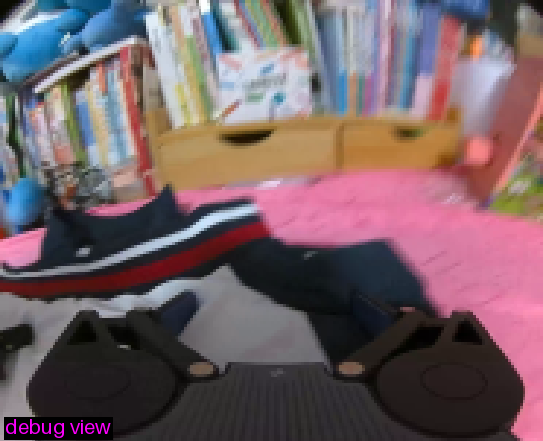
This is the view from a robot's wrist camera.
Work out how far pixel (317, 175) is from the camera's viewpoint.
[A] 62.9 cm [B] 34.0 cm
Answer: [B]
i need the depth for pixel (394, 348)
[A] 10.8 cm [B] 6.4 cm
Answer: [B]
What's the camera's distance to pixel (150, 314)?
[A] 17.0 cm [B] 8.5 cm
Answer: [B]
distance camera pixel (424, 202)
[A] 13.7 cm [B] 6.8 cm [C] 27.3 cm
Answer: [C]
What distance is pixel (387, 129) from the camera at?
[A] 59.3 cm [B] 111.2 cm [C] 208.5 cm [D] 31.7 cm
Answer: [D]
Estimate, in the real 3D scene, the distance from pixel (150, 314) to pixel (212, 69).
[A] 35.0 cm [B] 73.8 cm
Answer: [A]
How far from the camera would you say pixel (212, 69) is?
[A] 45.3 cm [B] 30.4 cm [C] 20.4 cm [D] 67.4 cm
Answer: [B]
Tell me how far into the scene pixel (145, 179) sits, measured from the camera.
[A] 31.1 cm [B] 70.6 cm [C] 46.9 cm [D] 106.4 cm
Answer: [A]
